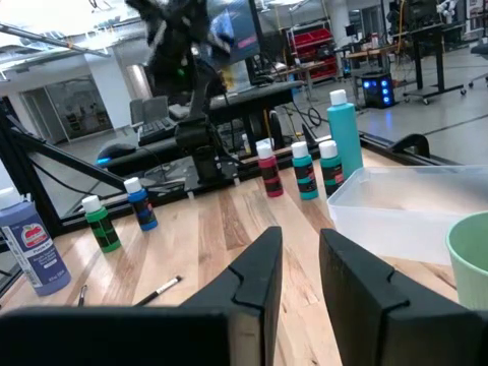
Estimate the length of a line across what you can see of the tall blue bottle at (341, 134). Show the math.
True size ≈ 4.3 cm
Edges: (331, 136), (357, 132)
Size in the image = √((357 − 331)² + (136 − 132)²) = 26 px
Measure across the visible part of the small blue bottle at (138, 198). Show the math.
True size ≈ 10.2 cm
Edges: (131, 178), (149, 229)
Size in the image = √((149 − 131)² + (229 − 178)²) = 54 px
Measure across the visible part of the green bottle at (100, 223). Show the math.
True size ≈ 10.0 cm
Edges: (88, 197), (113, 249)
Size in the image = √((113 − 88)² + (249 − 197)²) = 58 px
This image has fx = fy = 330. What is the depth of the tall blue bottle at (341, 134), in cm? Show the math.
Distance = focal length × true size ÷ size in the image = 330 × 4.3 ÷ 26 = 54.6 cm
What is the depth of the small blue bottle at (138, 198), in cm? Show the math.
Distance = focal length × true size ÷ size in the image = 330 × 10.2 ÷ 54 = 62.3 cm
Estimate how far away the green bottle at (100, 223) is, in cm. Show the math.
Distance = focal length × true size ÷ size in the image = 330 × 10.0 ÷ 58 = 56.9 cm
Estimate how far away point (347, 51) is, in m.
4.700
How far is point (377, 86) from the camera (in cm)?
442.2
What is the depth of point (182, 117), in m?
0.705
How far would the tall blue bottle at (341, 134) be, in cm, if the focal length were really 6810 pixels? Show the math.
Distance = focal length × true size ÷ size in the image = 6810 × 4.3 ÷ 26 = 1126.3 cm
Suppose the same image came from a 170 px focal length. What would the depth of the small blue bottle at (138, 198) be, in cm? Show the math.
Distance = focal length × true size ÷ size in the image = 170 × 10.2 ÷ 54 = 32.1 cm
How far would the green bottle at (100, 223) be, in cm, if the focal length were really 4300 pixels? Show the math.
Distance = focal length × true size ÷ size in the image = 4300 × 10.0 ÷ 58 = 741.4 cm
